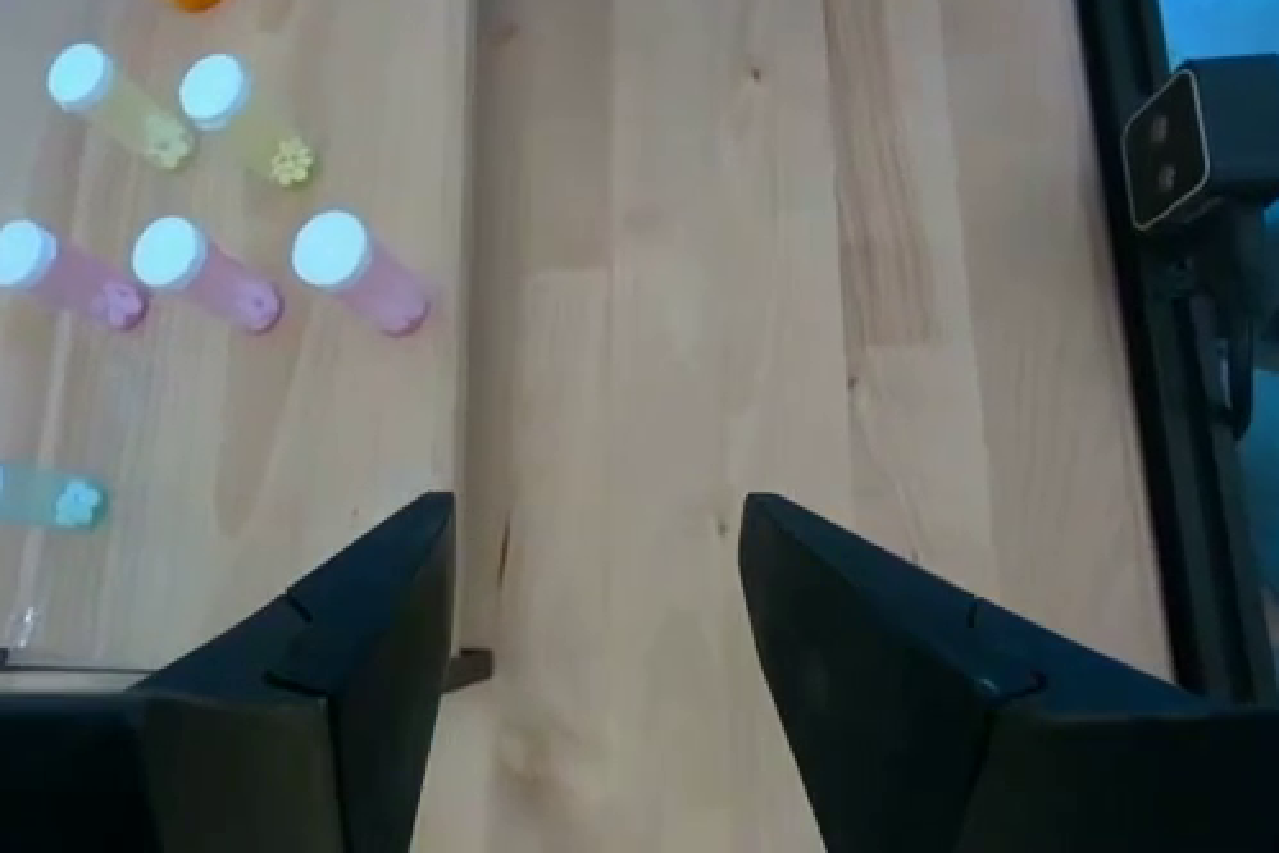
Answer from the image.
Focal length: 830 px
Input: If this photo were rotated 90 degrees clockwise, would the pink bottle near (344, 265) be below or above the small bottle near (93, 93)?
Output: below
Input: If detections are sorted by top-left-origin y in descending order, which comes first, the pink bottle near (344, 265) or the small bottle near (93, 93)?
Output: the pink bottle
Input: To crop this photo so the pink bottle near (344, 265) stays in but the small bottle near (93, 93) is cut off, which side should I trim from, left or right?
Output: left
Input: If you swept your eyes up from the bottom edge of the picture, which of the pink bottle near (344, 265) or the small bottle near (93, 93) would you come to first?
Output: the pink bottle
